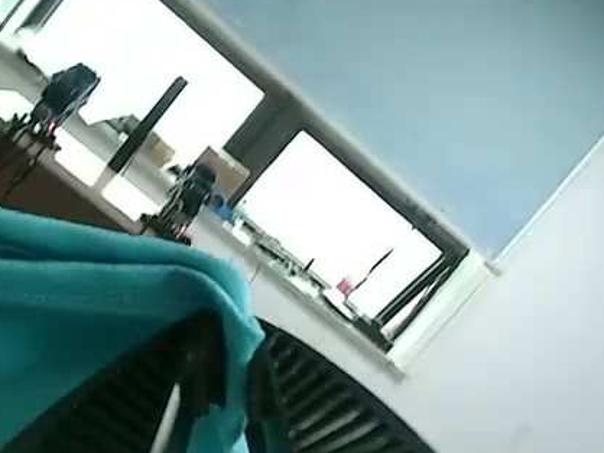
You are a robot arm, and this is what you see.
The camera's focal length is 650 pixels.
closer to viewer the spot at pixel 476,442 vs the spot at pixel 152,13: the spot at pixel 152,13
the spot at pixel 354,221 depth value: 2.92 m
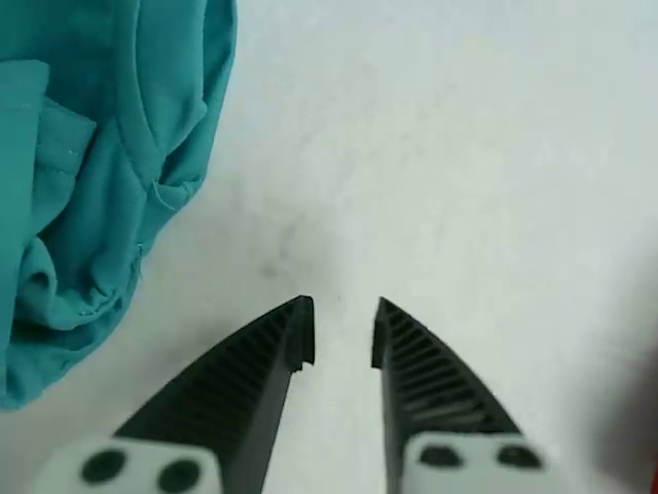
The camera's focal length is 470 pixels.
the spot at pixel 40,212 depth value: 0.13 m
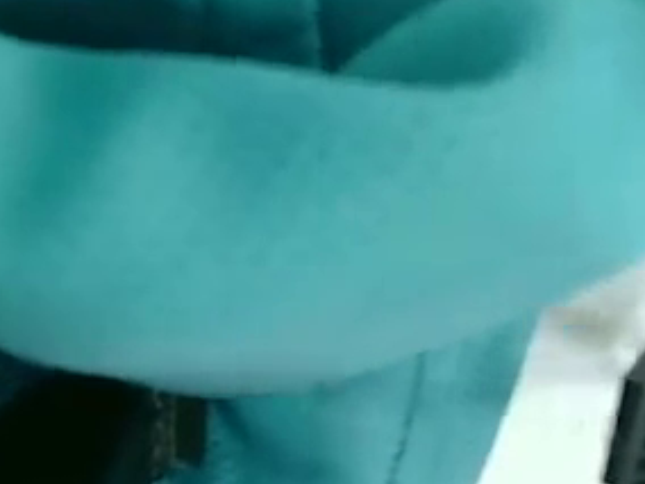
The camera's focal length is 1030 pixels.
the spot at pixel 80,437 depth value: 0.11 m
